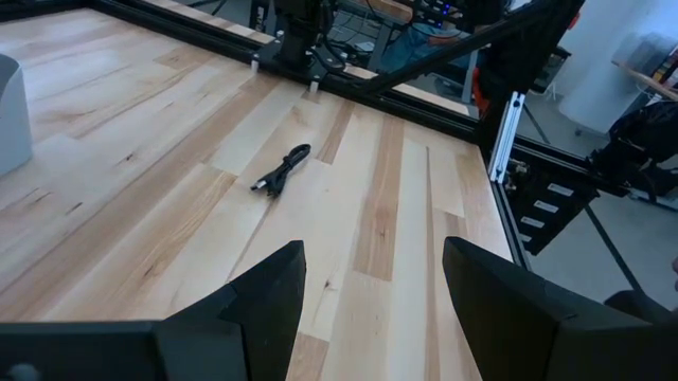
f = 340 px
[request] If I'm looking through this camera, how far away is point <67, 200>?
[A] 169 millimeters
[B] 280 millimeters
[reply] [B] 280 millimeters
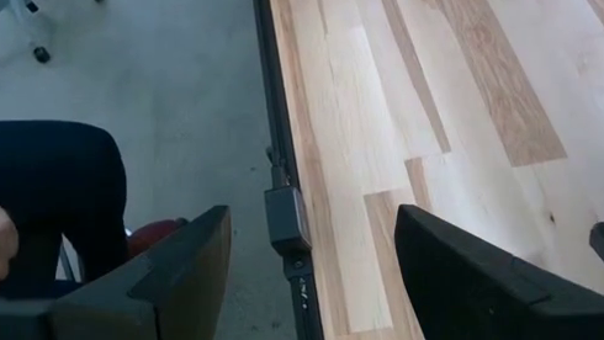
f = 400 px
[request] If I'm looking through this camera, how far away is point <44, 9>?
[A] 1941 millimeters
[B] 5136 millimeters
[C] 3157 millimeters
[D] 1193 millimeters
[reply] [A] 1941 millimeters
